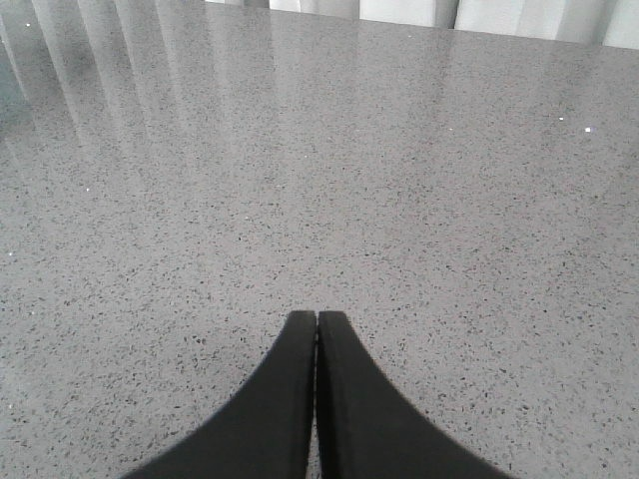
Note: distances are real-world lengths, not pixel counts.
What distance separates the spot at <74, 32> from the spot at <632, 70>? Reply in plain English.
roughly 0.710 m
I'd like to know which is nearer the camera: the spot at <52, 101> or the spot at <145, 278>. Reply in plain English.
That's the spot at <145, 278>.
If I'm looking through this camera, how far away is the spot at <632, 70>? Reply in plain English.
Looks like 0.584 m.
